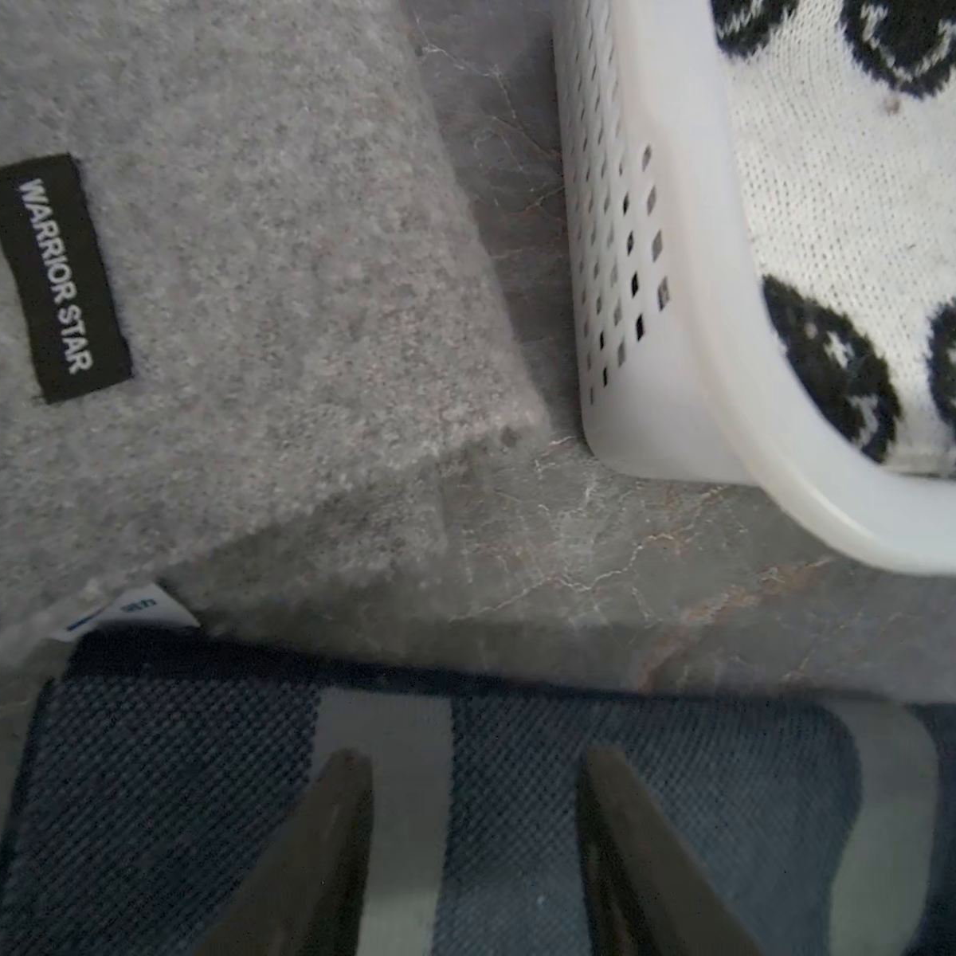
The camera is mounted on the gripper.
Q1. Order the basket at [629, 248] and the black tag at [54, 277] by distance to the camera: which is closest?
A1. The black tag

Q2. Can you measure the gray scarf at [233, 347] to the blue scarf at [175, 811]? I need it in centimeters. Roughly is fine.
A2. 9 cm

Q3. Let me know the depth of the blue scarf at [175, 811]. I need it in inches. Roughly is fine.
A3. 4 in

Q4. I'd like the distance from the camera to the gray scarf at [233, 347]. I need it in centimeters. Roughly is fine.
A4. 11 cm

